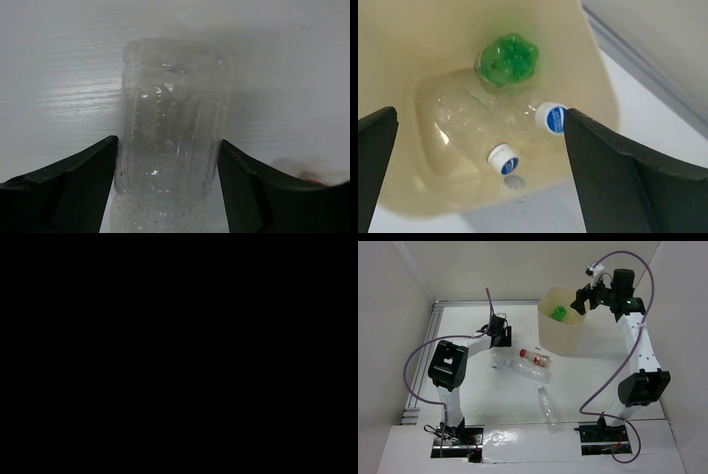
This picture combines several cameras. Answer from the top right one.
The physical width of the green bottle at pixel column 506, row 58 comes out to 6.8 centimetres.
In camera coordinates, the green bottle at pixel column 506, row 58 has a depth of 35.4 centimetres.
